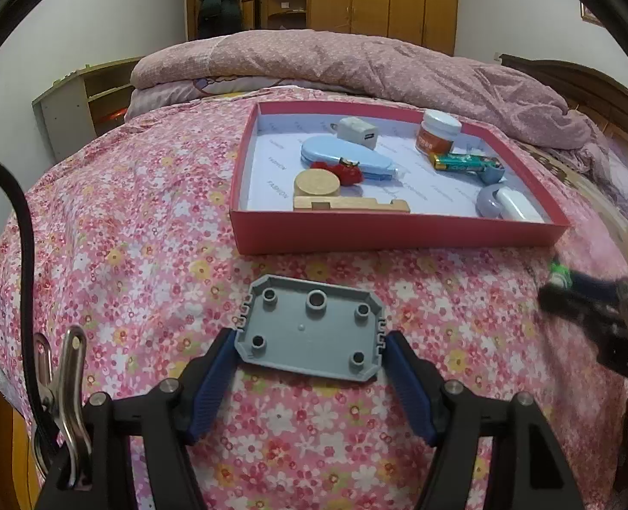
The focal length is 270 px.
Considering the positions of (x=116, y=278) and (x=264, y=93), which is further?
(x=264, y=93)

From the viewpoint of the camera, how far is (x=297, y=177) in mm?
174

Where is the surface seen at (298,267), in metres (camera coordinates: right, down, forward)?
(-0.008, 0.007, 0.145)

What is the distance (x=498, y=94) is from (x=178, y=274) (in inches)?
35.00

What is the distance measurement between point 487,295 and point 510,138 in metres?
0.699

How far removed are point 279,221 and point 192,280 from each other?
0.059 meters

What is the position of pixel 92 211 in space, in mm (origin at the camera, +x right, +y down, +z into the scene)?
(-160, -34, 139)

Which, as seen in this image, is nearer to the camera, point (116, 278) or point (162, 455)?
point (162, 455)

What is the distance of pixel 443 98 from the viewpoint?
1.819 feet

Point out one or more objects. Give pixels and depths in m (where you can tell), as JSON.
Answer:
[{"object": "wooden stand", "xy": [350, 204]}, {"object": "blue case", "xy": [347, 154], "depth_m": 0.193}, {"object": "grey rectangular plate", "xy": [311, 328], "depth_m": 0.119}, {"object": "wooden disc", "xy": [316, 184], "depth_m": 0.170}, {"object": "jar", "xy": [438, 133], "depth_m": 0.214}, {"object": "white charger", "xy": [356, 133], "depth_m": 0.208}]

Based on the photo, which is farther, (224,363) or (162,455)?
(224,363)

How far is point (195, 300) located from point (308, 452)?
3.65 inches

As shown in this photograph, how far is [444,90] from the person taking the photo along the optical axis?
0.558 metres

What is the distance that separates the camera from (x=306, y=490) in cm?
7.5

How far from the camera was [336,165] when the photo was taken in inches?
7.14

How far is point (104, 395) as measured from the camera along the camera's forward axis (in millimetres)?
58

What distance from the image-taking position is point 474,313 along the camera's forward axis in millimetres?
131

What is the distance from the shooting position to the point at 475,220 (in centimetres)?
13.4
